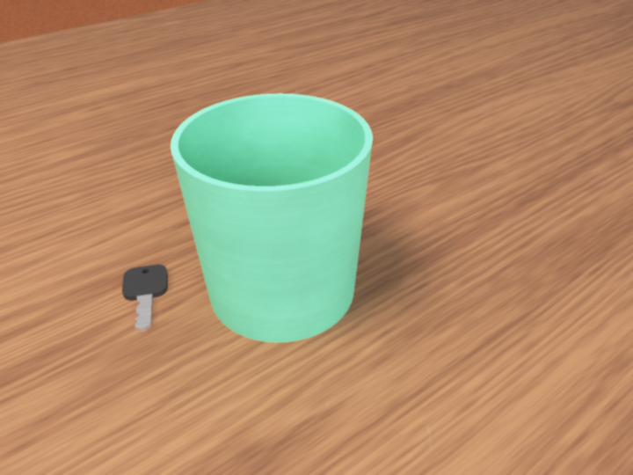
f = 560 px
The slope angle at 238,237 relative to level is 87°.
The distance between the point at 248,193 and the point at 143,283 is 122 millimeters.
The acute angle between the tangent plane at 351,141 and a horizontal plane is 87°.
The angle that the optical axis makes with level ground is 38°.
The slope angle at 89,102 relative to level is 0°.
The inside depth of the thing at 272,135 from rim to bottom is 91 millimeters.
